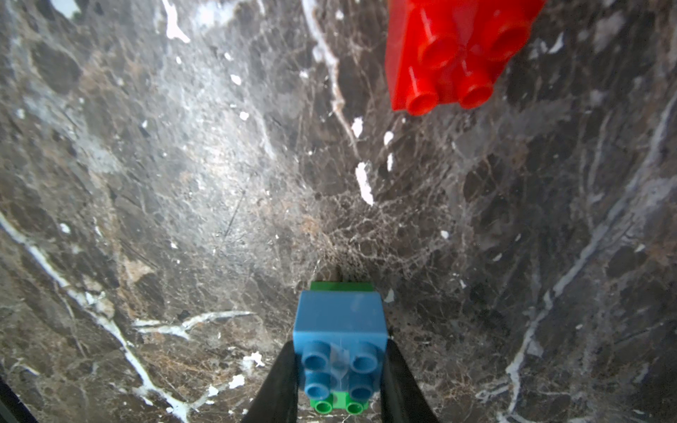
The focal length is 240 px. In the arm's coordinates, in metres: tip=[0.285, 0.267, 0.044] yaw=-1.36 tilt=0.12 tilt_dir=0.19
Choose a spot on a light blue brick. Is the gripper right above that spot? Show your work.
Light blue brick: at (339, 326)
Where the gripper would land: (336, 352)
Error right in the picture ≈ 0.001 m
Error up in the picture ≈ 0.018 m
Picture right, in the arm's axes = (cos(yaw), sin(yaw)) = (cos(-1.36), sin(-1.36)) = (0.209, -0.978)
Picture up, in the arm's axes = (-sin(yaw), cos(yaw)) = (0.978, 0.209)
Move = error right × picture right + error up × picture up = 0.001 × (0.209, -0.978) + 0.018 × (0.978, 0.209) = (0.018, 0.003) m
New position = tip + move = (0.285, 0.267) + (0.018, 0.003) = (0.303, 0.270) m
Length of the move = √(0.018² + 0.003²) = 0.018 m
Lined up (within 0.02 m)? 0.018 < 0.02, so yes
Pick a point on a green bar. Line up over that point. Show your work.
Green bar: at (323, 284)
Where the gripper would land: (336, 352)
Error right in the picture ≈ -0.007 m
Error up in the picture ≈ 0.009 m
Picture right, in the arm's axes = (cos(yaw), sin(yaw)) = (cos(-1.36), sin(-1.36)) = (0.209, -0.978)
Picture up, in the arm's axes = (-sin(yaw), cos(yaw)) = (0.978, 0.209)
Move = error right × picture right + error up × picture up = -0.007 × (0.209, -0.978) + 0.009 × (0.978, 0.209) = (0.007, 0.009) m
New position = tip + move = (0.285, 0.267) + (0.007, 0.009) = (0.292, 0.276) m
Length of the move = √(0.007² + 0.009²) = 0.011 m
Lined up to begin with (within 0.02 m)? 0.011 < 0.02, so yes
